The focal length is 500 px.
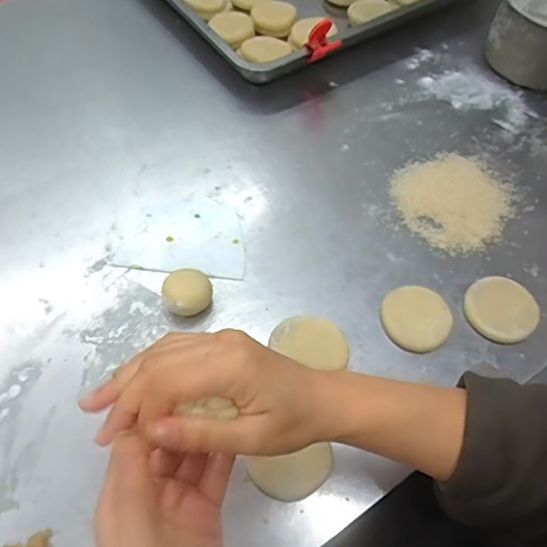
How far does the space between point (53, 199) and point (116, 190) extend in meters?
0.064

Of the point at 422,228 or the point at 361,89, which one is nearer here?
the point at 422,228

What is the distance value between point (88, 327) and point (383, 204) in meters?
0.325

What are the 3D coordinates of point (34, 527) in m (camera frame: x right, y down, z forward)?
(-0.172, 0.184, 0.360)

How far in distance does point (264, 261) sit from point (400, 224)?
0.154m

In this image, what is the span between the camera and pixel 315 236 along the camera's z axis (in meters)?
0.515

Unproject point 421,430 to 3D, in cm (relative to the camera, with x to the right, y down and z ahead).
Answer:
(9.1, 9.7, 30.7)

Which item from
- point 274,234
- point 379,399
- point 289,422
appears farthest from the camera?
point 274,234

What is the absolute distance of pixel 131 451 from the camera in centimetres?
22.8

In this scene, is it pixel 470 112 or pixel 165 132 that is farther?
pixel 470 112

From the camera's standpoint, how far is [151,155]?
56.0 centimetres

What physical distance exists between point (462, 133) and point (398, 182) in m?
0.127

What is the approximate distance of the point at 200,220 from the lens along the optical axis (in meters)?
0.514

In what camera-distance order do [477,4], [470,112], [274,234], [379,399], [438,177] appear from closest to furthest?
[379,399], [274,234], [438,177], [470,112], [477,4]

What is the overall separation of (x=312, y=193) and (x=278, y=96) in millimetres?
170

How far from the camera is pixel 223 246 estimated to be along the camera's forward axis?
1.637 ft

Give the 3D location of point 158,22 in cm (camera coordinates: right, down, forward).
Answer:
(-15.8, -34.5, 68.5)

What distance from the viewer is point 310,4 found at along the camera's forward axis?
76.9cm

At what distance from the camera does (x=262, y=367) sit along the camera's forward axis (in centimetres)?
26.3

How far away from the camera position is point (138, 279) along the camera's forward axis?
47.6 cm

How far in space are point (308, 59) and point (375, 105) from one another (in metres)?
0.100

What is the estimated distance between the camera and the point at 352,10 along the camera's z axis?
0.711 m

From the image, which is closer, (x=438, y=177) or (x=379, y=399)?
(x=379, y=399)
